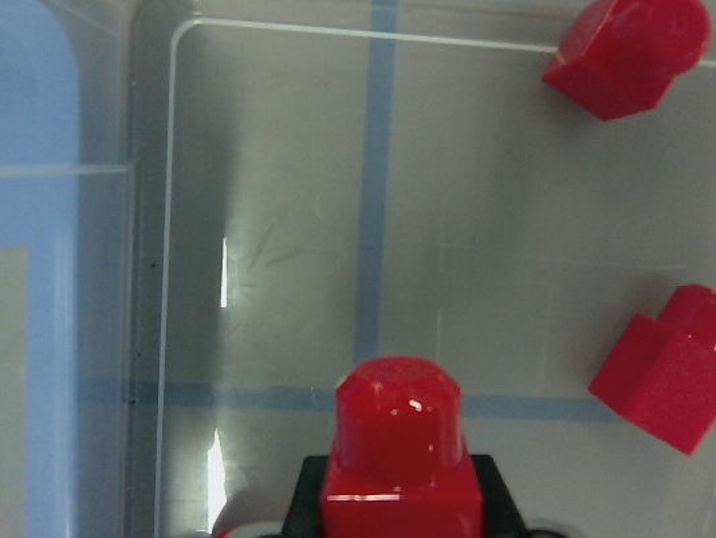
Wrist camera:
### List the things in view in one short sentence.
There are three red blocks, a translucent plastic container, blue stripes, and dark gripper parts.

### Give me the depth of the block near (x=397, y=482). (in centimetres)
around 13 cm

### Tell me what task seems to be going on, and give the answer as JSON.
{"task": "picking up or placing red blocks in a clear container", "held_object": "red block", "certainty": "likely"}

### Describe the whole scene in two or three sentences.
The camera looks down into a translucent plastic container with blue stripes showing through its floor. Two red block-like pieces lie toward the right side, and a third red piece is close to the camera at the bottom, with dark gripper parts on either side of it. Part of a blue and grey surface is visible along the left edge, outside the container.

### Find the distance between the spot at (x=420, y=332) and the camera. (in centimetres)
around 25 cm

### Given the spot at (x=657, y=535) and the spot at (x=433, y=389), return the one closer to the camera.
the spot at (x=433, y=389)

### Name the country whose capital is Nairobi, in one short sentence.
Nairobi is the capital of Kenya.

